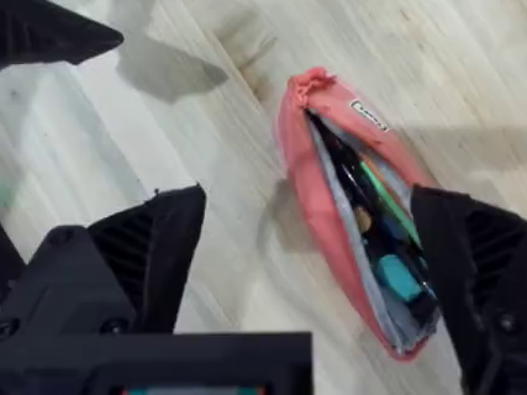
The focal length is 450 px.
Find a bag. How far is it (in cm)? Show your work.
Pixel: (356, 173)
Opposite edges: (304, 74), (435, 326)
Span in pixels = √((435 − 304)² + (326 − 74)²) = 284 px
Actual span ≈ 21.7 cm
Depth = focal length × actual span / span in pixels = 450 × 21.7 / 284 = 34.4 cm
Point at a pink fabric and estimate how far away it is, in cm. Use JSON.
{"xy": [317, 93], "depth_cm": 31.7}
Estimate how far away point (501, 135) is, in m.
0.38
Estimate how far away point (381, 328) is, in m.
0.31
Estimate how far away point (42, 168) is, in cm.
44.3
